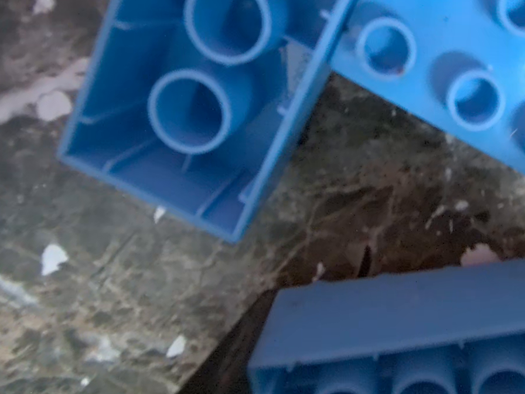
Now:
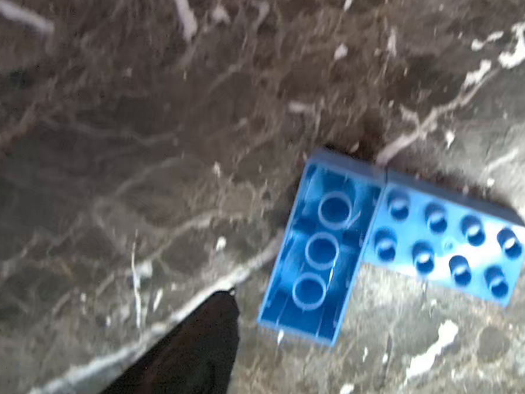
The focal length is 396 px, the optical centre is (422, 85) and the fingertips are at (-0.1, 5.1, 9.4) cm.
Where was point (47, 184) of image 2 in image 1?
out of view
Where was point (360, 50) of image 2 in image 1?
out of view
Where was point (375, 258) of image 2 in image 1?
[356, 65]
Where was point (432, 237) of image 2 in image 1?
[500, 42]
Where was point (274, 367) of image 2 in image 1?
[146, 265]
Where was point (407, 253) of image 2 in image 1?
[432, 71]
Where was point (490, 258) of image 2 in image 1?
out of view
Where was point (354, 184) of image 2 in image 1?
out of view
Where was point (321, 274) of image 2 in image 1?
[222, 76]
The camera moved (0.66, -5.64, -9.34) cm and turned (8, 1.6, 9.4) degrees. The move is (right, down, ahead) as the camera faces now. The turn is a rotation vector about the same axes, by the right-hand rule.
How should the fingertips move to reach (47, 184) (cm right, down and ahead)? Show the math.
Same point in image 1: out of view, so can't triangulate
Depth ≈ 16.7 cm
Right of the camera ≈ -15.9 cm
Down from the camera ≈ 4.0 cm
Offset = (right, down, depth) − fingertips = (-15.9, 4.0, 16.7) − (-0.1, 5.1, 9.4) = (-15.8, -1.1, 7.3) cm
Between the fingers? no
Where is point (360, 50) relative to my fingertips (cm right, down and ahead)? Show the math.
Same point in image 1: out of view, so can't triangulate
Depth ≈ 17.2 cm
Right of the camera = (x − centre x) × depth ÷ focal length = (360 − 422) × 17.2 ÷ 396 = -2.7 cm
Down from the camera = (y − centre y) × depth ÷ focal length = (50 − 85) × 17.2 ÷ 396 = -1.5 cm
Offset = (right, down, depth) − fingertips = (-2.7, -1.5, 17.2) − (-0.1, 5.1, 9.4) = (-2.6, -6.6, 7.8) cm
Between the fingers? no
